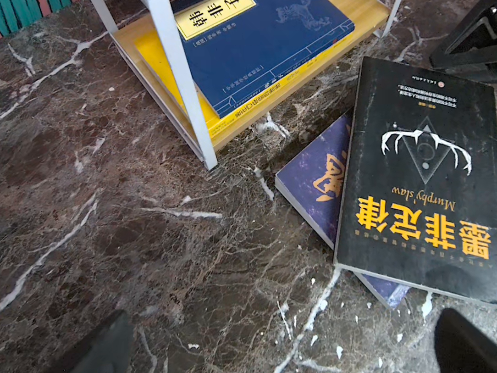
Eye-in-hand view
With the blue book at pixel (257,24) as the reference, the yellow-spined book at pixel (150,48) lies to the left in the picture.
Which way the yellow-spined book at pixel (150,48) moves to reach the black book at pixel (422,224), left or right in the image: right.
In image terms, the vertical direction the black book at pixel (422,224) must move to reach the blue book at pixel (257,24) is up.
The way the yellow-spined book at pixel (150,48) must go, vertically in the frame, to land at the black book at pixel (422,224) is down.
